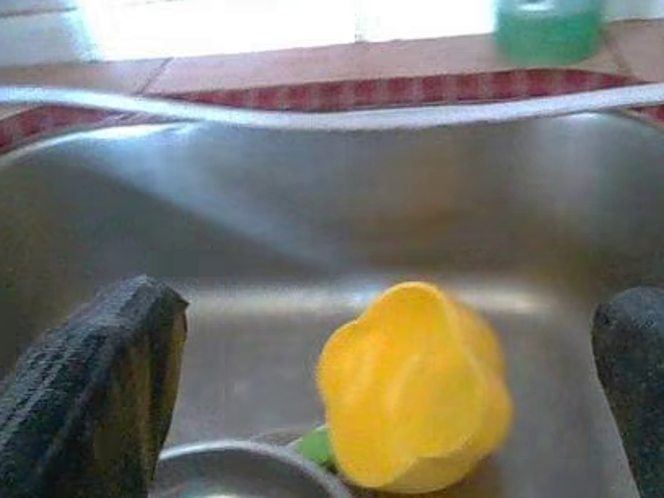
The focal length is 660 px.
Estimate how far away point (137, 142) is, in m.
0.397
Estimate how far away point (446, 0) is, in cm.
41.3
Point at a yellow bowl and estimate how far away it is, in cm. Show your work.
Location: (412, 386)
Endpoints: (394, 286), (433, 492)
Apparent size = √((433 − 394)² + (492 − 286)²) = 210 px
Actual size ≈ 10.3 cm
Depth = focal length × actual size ÷ apparent size = 660 × 10.3 ÷ 210 = 32.4 cm
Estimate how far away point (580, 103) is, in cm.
33.6
